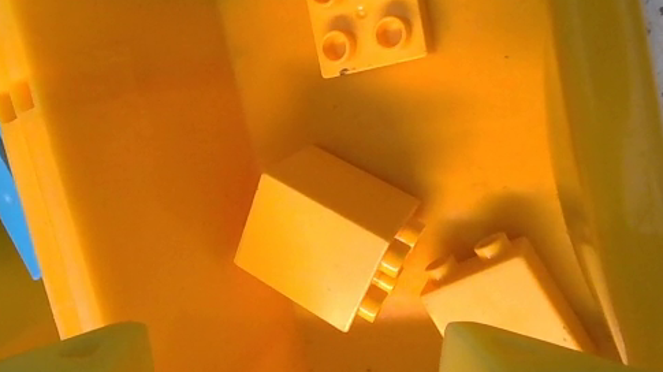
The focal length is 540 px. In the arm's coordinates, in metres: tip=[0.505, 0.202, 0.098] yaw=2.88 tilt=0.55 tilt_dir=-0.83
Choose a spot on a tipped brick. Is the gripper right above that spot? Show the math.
Tipped brick: at (320, 233)
Going straight down, the gripper lands at: (381, 256)
Error right in the picture ≈ -0.017 m
Error up in the picture ≈ 0.004 m
Picture right, in the arm's axes = (cos(yaw), sin(yaw)) = (cos(2.88), sin(2.88)) = (-0.966, 0.259)
Picture up, in the arm's axes = (-sin(yaw), cos(yaw)) = (-0.259, -0.966)
Move = error right × picture right + error up × picture up = -0.017 × (-0.966, 0.259) + 0.004 × (-0.259, -0.966) = (0.015, -0.008) m
Target = tip + move = (0.505, 0.202) + (0.015, -0.008) = (0.520, 0.194) m
Distance to move = √(0.015² + (-0.008)²) = 0.017 m
Lined up (within 0.02 m)? 0.017 < 0.02, so yes
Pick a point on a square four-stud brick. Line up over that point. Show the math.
Square four-stud brick: at (367, 7)
Going straight down, the gripper lands at: (381, 256)
Error right in the picture ≈ -0.011 m
Error up in the picture ≈ 0.062 m
Picture right, in the arm's axes = (cos(yaw), sin(yaw)) = (cos(2.88), sin(2.88)) = (-0.966, 0.259)
Picture up, in the arm's axes = (-sin(yaw), cos(yaw)) = (-0.259, -0.966)
Move = error right × picture right + error up × picture up = -0.011 × (-0.966, 0.259) + 0.062 × (-0.259, -0.966) = (-0.005, -0.063) m
Target = tip + move = (0.505, 0.202) + (-0.005, -0.063) = (0.500, 0.139) m
Distance to move = √((-0.005)² + (-0.063)²) = 0.063 m
Lined up to begin with (within 0.02 m)? 0.063 ≥ 0.02, so no
